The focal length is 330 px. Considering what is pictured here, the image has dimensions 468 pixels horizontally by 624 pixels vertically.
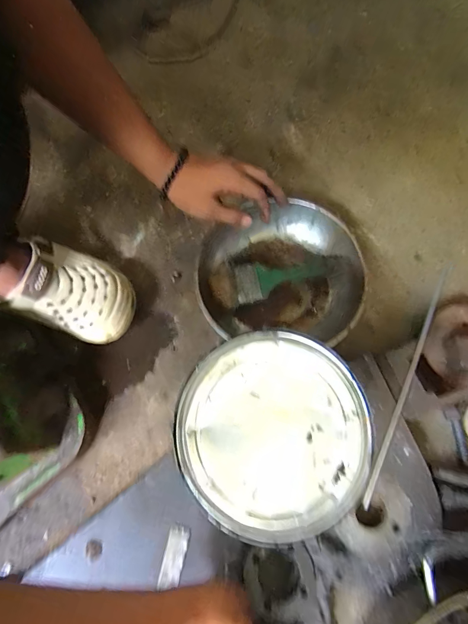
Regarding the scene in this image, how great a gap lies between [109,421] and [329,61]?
0.844 meters

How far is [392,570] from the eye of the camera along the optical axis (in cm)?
40.0

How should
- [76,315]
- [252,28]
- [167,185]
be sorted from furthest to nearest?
1. [252,28]
2. [76,315]
3. [167,185]

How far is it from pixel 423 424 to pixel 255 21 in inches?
37.62

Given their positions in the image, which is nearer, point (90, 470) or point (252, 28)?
point (90, 470)

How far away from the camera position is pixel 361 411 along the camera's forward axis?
0.272m

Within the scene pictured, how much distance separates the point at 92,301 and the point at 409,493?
488mm

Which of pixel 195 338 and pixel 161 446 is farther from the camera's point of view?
pixel 195 338

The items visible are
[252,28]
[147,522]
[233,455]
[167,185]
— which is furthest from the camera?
[252,28]

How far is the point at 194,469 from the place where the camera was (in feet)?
0.849

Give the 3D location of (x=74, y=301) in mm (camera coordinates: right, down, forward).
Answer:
(-225, -15, 467)

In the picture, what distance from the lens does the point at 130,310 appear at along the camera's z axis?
1.566 feet

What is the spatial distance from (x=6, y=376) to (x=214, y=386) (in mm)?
279

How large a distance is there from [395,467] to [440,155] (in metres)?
0.556

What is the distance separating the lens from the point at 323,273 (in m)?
0.522

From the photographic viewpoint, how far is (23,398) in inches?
15.46

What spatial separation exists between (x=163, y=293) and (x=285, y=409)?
31.8 cm

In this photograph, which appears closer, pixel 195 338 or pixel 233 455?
pixel 233 455

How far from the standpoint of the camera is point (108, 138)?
35.0cm

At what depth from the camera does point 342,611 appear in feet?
1.301

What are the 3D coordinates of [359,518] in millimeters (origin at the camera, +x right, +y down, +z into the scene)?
(155, 255, 410)

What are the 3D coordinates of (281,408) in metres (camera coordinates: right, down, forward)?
(0.040, 0.081, 0.276)

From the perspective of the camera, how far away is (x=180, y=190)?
1.252 feet
